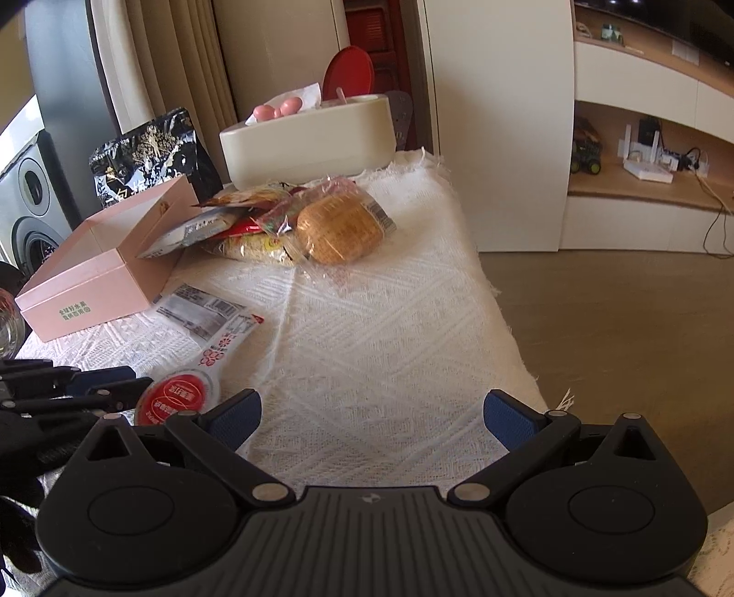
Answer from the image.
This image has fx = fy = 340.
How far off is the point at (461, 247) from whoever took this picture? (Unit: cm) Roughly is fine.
27
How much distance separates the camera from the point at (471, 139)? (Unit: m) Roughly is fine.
0.89
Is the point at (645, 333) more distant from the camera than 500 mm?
yep
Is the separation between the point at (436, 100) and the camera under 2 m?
yep
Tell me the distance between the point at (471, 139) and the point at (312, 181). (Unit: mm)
679
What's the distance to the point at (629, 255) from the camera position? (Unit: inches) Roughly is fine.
42
